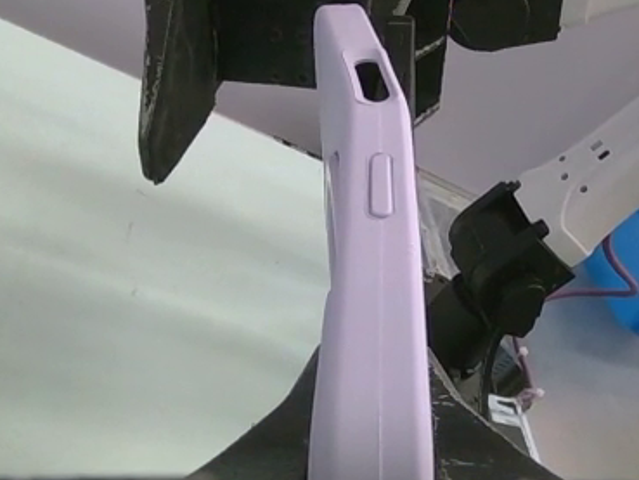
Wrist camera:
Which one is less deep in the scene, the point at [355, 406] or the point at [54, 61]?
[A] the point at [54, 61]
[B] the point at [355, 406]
B
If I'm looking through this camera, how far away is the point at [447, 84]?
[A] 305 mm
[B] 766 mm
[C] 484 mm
B
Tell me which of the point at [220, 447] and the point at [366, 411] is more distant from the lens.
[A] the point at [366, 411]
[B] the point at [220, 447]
B
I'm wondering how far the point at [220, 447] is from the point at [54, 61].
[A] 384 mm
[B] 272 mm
A
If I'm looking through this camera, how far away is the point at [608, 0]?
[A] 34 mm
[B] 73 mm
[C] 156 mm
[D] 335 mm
D
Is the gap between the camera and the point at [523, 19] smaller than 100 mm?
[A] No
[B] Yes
A
